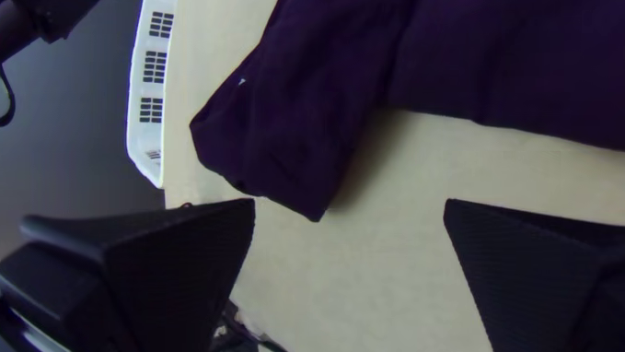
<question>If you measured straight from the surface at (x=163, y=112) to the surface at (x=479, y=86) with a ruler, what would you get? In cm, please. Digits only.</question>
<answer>60.0</answer>
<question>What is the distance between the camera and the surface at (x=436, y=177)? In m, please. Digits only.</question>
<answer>0.189</answer>
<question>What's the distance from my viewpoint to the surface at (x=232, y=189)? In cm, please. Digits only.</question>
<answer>38.5</answer>
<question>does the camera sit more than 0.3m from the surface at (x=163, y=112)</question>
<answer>yes</answer>
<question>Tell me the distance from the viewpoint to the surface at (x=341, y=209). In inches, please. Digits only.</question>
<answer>10.0</answer>
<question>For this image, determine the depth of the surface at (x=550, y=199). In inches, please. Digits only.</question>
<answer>5.4</answer>
